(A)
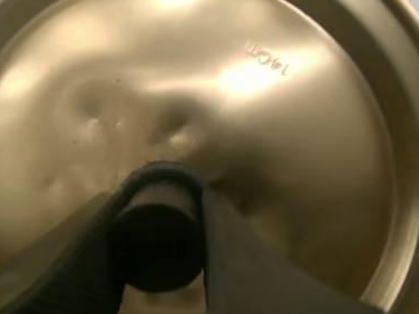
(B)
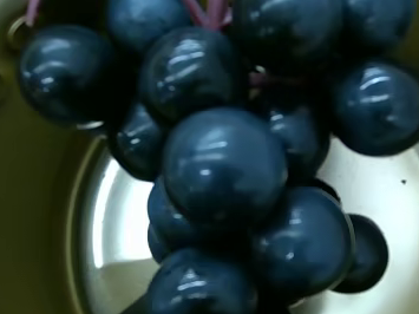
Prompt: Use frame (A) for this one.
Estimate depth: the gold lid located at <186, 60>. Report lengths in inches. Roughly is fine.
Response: 5 inches

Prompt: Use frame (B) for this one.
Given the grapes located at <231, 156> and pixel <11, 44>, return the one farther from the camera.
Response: pixel <11, 44>

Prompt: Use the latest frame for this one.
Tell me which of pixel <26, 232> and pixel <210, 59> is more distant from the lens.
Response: pixel <26, 232>

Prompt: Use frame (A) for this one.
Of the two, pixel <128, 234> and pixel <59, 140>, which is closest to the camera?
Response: pixel <128, 234>

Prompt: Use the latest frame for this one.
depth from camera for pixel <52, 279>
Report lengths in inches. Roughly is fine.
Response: 6 inches

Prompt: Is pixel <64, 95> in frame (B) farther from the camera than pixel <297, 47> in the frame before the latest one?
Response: no

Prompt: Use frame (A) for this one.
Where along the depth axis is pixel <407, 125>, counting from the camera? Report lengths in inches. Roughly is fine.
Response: 5 inches

